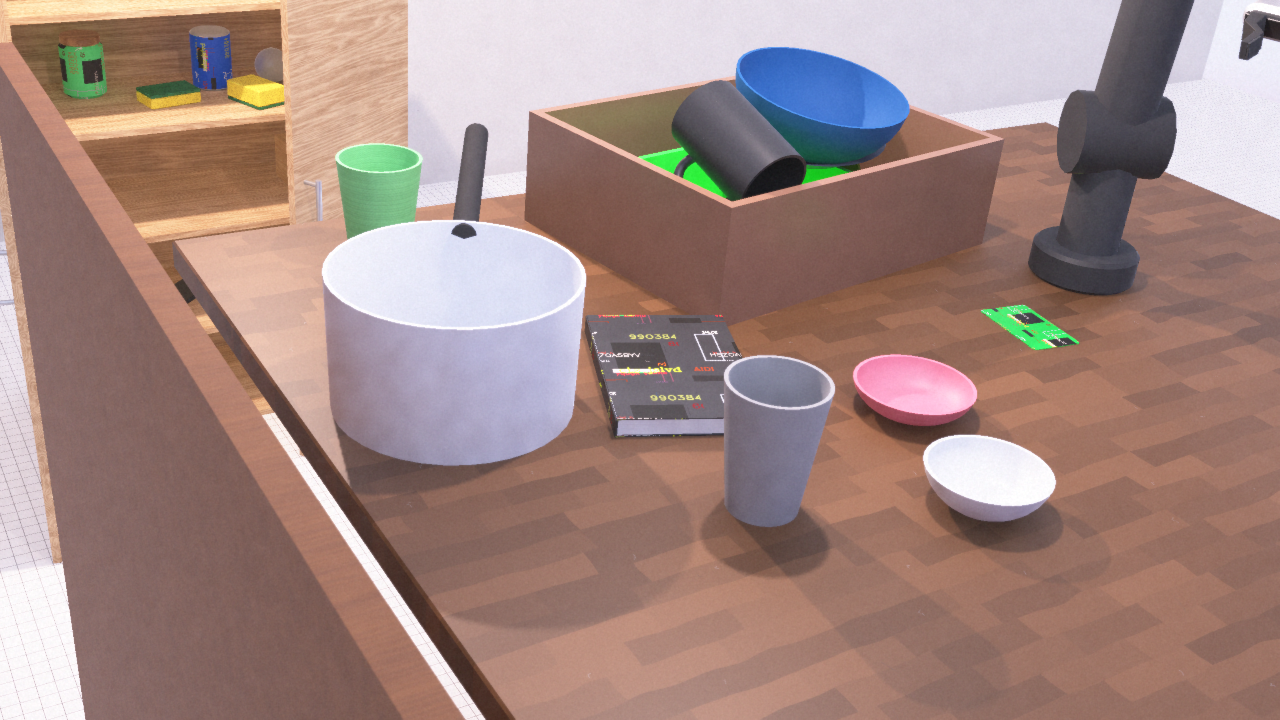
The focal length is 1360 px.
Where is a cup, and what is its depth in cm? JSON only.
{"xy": [378, 190], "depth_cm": 124.4}
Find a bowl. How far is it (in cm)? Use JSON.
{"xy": [914, 389], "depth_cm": 116.3}
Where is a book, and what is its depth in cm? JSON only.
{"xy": [662, 372], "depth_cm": 112.9}
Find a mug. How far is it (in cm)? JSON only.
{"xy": [734, 143], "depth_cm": 125.0}
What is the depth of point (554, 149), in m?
1.367
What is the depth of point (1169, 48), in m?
1.274
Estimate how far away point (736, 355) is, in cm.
116.7
